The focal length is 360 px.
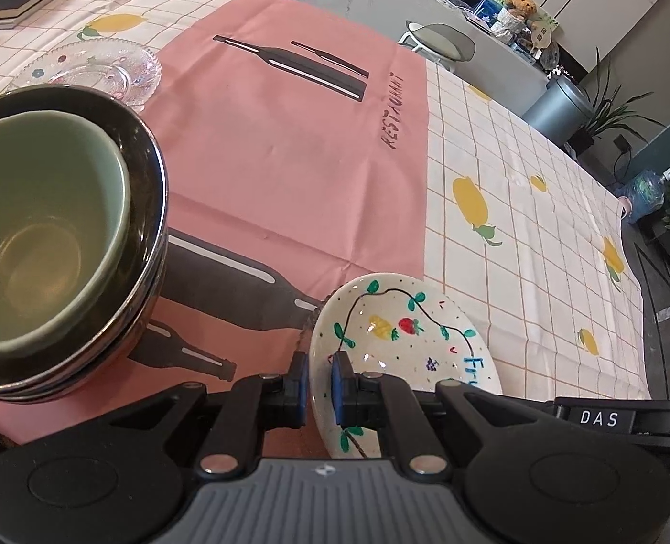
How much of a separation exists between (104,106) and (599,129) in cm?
227.7

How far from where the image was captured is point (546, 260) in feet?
1.201

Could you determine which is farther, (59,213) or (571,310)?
(571,310)

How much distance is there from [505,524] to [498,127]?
1.827 feet

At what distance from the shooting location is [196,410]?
82mm

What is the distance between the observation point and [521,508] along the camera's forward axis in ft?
0.141

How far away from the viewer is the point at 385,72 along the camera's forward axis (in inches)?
16.04

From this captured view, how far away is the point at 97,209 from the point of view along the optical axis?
0.120 m

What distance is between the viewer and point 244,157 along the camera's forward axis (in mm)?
254

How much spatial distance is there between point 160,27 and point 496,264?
439mm

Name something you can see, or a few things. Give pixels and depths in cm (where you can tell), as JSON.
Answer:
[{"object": "clear glass plate", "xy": [102, 68]}, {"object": "pink mat", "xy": [299, 147], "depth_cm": 28.1}, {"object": "green bowl", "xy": [27, 233], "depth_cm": 11.6}, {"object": "chair", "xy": [443, 42], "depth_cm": 114.6}]

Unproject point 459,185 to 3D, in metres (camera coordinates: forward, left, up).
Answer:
(0.349, -0.130, 0.090)

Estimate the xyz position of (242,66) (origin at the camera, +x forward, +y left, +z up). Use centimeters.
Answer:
(30.5, 9.1, 20.6)

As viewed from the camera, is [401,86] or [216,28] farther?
[401,86]

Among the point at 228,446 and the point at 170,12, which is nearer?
the point at 228,446

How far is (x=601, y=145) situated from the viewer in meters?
1.807

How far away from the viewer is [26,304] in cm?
11.0

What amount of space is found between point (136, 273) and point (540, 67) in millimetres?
2044
